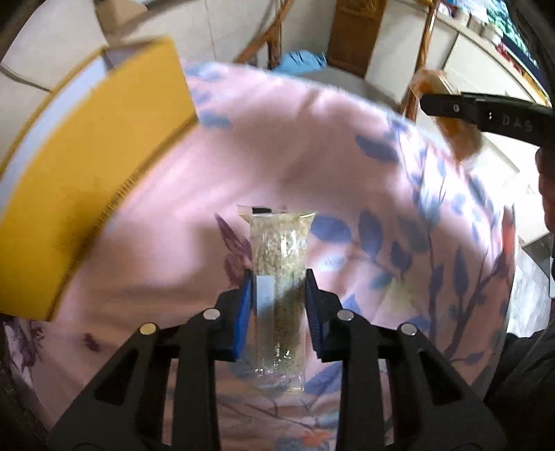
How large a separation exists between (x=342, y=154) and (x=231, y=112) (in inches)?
5.04

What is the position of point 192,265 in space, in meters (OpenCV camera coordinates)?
(-0.062, 0.033, 0.147)

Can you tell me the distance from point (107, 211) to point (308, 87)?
268 millimetres

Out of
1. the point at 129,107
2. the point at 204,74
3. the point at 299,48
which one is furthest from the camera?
the point at 299,48

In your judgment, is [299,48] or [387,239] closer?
[387,239]

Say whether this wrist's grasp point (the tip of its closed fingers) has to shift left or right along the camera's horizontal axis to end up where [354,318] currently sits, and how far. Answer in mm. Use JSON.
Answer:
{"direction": "right", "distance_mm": 29}

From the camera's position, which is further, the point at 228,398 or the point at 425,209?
the point at 425,209

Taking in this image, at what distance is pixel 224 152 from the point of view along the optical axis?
0.187 m

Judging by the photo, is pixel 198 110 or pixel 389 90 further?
pixel 389 90

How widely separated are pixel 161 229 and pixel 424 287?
22.0 cm

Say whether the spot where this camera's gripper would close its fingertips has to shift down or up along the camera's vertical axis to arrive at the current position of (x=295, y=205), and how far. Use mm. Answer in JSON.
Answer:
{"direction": "up", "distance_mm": 47}

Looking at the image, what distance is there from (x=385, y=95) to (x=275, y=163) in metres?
0.717

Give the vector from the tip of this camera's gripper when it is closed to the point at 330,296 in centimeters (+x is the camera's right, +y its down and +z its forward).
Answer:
(2.4, -0.2, -4.2)

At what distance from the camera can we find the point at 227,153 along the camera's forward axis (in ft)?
0.612

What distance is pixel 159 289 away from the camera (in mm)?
139

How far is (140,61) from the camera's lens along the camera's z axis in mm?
112

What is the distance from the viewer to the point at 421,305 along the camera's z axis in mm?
131

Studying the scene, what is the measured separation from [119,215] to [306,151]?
7.38 inches

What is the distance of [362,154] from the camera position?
18.4 centimetres

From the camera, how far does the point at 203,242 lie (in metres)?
0.154

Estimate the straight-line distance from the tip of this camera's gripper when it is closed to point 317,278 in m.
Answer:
0.032

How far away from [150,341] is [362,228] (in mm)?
153

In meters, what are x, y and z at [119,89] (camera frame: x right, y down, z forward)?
(-0.130, -0.109, 0.114)

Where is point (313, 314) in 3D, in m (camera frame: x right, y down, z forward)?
(0.015, 0.039, 0.083)

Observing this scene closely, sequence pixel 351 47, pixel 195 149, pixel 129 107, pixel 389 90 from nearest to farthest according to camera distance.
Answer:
pixel 129 107 → pixel 195 149 → pixel 351 47 → pixel 389 90

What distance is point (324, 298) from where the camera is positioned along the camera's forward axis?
8.6cm

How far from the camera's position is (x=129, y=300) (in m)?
0.134
